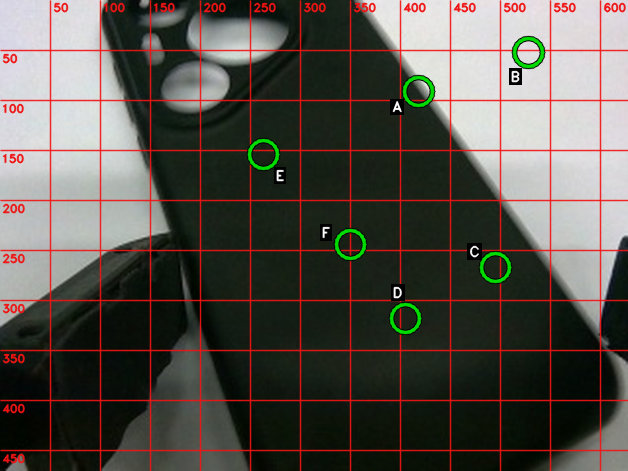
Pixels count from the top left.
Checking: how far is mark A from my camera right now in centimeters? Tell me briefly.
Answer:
Mark A sits 11.8 centimeters from the camera.
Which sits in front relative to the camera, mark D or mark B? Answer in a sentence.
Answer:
Of mark D and mark B, nearest the camera position is mark D.
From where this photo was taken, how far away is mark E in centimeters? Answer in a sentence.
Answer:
Along the camera's viewing axis, mark E is 10.9 centimeters out.
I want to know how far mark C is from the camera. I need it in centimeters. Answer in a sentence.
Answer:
In this image, the depth of mark C is roughly 9.4 centimeters.
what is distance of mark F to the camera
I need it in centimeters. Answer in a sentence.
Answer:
From the look of it, mark F is 9.7 centimeters from the camera.
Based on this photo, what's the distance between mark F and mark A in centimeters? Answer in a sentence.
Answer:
Measured in 3D, the distance from mark F to mark A is 5.2 centimeters.
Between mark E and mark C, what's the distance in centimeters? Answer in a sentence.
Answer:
A string stretched from mark E to mark C would measure 6.2 centimeters.
